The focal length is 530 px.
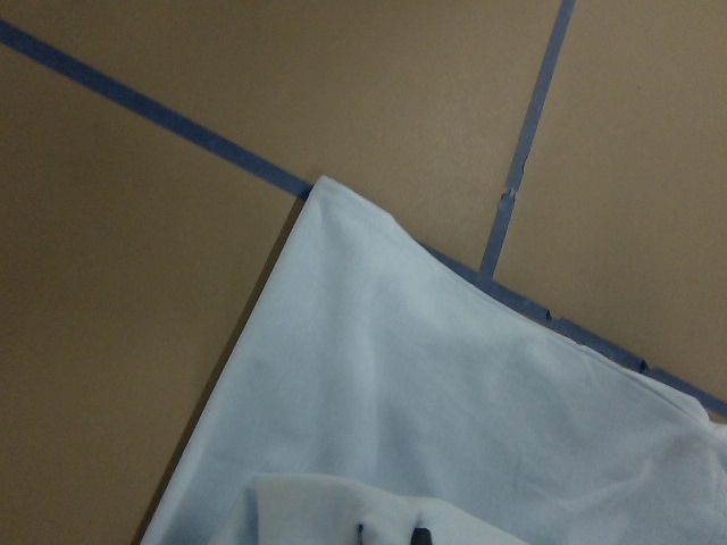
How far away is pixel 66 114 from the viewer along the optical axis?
0.24 m

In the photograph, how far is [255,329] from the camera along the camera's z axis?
0.841 ft

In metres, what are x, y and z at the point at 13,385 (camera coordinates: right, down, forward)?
(-0.148, 0.046, 0.222)

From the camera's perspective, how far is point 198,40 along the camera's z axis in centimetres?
27.2

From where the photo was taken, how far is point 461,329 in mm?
293

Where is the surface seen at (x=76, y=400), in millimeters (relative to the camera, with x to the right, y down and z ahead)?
(-125, 54, 229)

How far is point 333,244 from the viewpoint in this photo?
0.890 feet

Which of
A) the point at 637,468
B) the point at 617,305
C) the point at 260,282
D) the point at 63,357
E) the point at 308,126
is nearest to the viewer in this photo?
the point at 63,357

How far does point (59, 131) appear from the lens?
243 millimetres

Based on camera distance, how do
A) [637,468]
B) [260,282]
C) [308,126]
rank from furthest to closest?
[637,468] → [308,126] → [260,282]

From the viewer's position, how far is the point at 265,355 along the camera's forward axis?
25.6 cm

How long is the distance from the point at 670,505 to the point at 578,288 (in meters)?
0.14

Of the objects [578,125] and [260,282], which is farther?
[578,125]

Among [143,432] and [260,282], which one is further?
[260,282]

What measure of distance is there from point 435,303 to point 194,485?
0.489ft

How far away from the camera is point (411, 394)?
0.28m

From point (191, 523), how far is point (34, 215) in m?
0.15

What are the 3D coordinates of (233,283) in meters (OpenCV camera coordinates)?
(-0.064, 0.004, 0.260)

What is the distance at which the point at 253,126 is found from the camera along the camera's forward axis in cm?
27.5

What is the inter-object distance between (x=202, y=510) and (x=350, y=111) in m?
0.22

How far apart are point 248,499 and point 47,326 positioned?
11.6 centimetres

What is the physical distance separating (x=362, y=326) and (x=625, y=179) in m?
0.22

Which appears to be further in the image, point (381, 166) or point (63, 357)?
point (381, 166)
